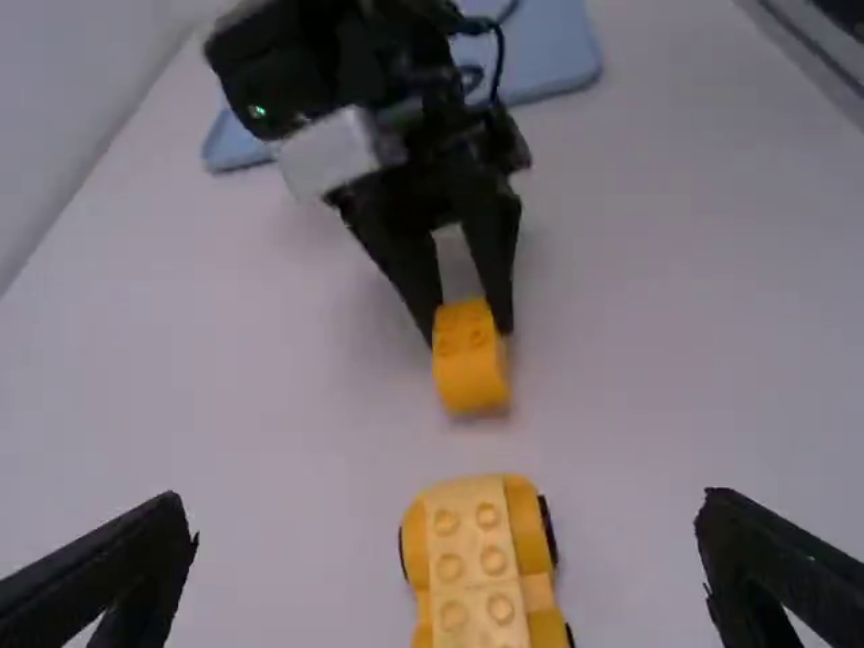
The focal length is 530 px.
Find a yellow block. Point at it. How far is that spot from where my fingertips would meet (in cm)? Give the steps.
Where the fingertips would meet: at (446, 520), depth ≈ 9.5 cm
Yellow block: at (469, 351), depth ≈ 24.9 cm
Ahead = object depth − fingertip depth = 24.9 − 9.5 = 15.4 cm
Right of the fingertips ≈ 1.1 cm
Down from the fingertips ≈ -2.4 cm
Distance = √(ahead² + right² + down²) = √(15.4² + 1.1² + (-2.4)²) = 15.6 cm
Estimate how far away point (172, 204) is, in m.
0.488
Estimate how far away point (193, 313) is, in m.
0.378
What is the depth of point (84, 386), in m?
0.356
